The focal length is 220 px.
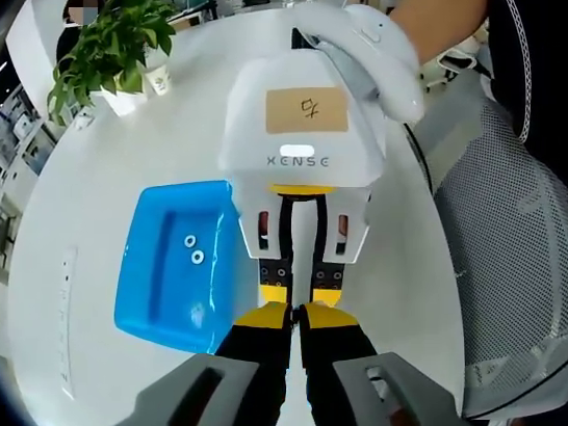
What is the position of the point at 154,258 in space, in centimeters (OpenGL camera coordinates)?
(-16.0, -5.7, -23.4)

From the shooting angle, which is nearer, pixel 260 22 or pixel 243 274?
pixel 243 274

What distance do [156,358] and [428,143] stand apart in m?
0.475

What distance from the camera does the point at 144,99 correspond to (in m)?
0.449

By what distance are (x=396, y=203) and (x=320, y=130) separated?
0.738ft

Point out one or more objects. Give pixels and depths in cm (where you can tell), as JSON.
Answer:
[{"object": "grey mesh chair", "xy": [519, 267]}, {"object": "container", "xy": [150, 287], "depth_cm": 21.6}]

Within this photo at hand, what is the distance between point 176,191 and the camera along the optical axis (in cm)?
22.7

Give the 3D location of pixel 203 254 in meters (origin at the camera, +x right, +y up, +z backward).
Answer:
(-0.092, -0.047, -0.237)

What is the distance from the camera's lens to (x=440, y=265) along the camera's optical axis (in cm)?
20.1

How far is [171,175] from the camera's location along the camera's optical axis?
306mm

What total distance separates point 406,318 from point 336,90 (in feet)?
0.723

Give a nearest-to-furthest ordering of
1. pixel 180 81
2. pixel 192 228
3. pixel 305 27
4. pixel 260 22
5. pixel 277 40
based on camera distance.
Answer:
1. pixel 305 27
2. pixel 192 228
3. pixel 180 81
4. pixel 277 40
5. pixel 260 22

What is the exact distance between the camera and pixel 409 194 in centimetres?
24.9

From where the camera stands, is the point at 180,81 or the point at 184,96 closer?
the point at 184,96

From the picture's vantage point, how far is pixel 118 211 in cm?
28.5

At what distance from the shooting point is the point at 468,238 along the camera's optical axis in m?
0.208

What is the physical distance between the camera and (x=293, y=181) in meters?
0.069

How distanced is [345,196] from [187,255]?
19.5 cm
